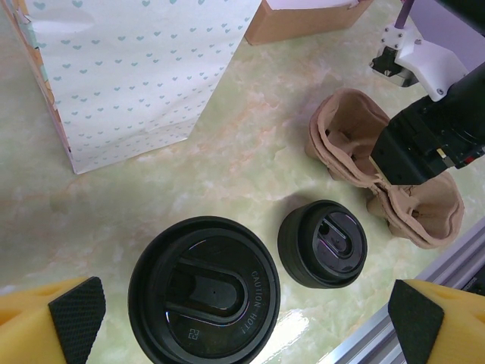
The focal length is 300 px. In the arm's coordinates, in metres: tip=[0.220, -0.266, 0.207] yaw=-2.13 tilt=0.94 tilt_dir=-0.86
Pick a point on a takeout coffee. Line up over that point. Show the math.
Takeout coffee: at (203, 292)
Spot straight below the gripper: (195, 282)
Offset right in the picture ≈ 0.005 m
Offset up in the picture ≈ -0.004 m
Picture right, in the arm's axes = (cos(yaw), sin(yaw)) = (cos(-2.13), sin(-2.13)) = (-0.531, -0.848)
Picture up, in the arm's axes = (-sin(yaw), cos(yaw)) = (0.848, -0.531)
Move = offset right * picture right + offset up * picture up = 0.005 * (-0.531, -0.848) + (-0.004) * (0.848, -0.531) = (-0.006, -0.002) m
Target = tip + move = (0.220, -0.266) + (-0.006, -0.002) = (0.214, -0.268) m
Distance to move = sqrt((-0.006)^2 + (-0.002)^2) = 0.006 m
Already lined up (within 0.02 m)? 0.006 < 0.02, so yes
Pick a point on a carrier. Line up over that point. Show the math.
Carrier: at (356, 145)
Spot straight below the gripper: (195, 282)
Offset right in the picture ≈ 0.219 m
Offset up in the picture ≈ 0.178 m
Picture right, in the arm's axes = (cos(yaw), sin(yaw)) = (cos(-2.13), sin(-2.13)) = (-0.531, -0.848)
Picture up, in the arm's axes = (-sin(yaw), cos(yaw)) = (0.848, -0.531)
Move = offset right * picture right + offset up * picture up = 0.219 * (-0.531, -0.848) + 0.178 * (0.848, -0.531) = (0.035, -0.280) m
Target = tip + move = (0.220, -0.266) + (0.035, -0.280) = (0.255, -0.546) m
Distance to move = sqrt(0.035^2 + (-0.280)^2) = 0.282 m
Already lined up (within 0.02 m)? 0.282 >= 0.02, so no
